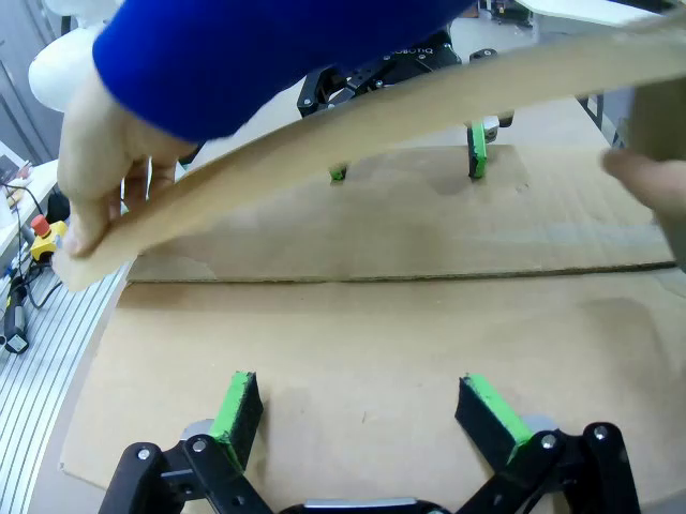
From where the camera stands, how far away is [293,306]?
0.320 meters

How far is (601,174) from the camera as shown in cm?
37.8

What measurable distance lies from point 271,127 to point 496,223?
0.374 metres

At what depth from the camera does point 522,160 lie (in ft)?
1.361

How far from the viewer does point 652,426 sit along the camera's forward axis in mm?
197

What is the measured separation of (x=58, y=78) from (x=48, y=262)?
1.435 ft

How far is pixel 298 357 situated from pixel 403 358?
0.079 metres

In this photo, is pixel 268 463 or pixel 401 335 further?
pixel 401 335

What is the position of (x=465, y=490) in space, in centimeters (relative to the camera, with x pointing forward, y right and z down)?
(20.3, 7.4, 13.9)

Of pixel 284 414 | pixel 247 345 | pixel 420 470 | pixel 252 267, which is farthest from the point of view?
pixel 252 267

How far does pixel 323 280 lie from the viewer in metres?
0.333

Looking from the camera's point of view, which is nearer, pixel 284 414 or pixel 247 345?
pixel 284 414

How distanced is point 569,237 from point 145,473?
1.203ft

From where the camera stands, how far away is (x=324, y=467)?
0.748ft

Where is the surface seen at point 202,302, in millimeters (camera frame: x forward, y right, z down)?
(341, -132, 34)

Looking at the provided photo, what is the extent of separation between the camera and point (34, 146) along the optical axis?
2.167 meters

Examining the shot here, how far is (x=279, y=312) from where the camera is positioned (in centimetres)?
31.9

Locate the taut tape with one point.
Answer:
[354, 129]
